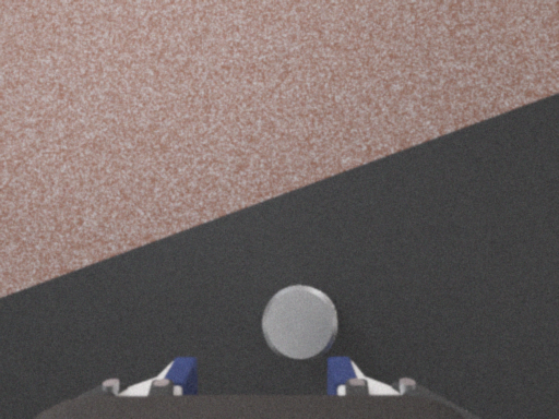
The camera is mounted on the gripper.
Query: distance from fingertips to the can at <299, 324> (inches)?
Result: Approximately 8.7 inches.
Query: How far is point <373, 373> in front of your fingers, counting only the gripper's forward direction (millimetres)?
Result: Roughly 305 millimetres ahead of the tips.
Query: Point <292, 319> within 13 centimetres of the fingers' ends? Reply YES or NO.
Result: NO
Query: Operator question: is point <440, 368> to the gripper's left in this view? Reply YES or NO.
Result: NO
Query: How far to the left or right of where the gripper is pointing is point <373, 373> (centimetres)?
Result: That's 11.1 centimetres to the right.
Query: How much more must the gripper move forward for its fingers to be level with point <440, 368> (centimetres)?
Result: Something like 29.8 centimetres.
